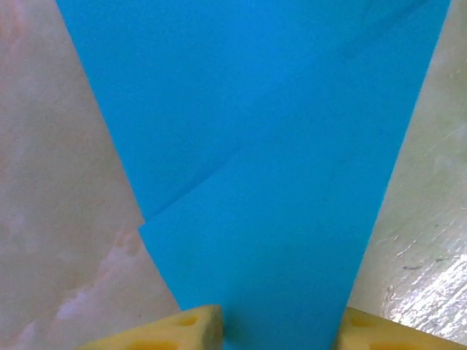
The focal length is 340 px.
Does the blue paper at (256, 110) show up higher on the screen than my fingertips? yes
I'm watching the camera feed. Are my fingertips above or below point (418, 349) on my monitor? above
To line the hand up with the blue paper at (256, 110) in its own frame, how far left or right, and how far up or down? left: 5 mm, up: 46 mm
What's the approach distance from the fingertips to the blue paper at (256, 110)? 33 mm
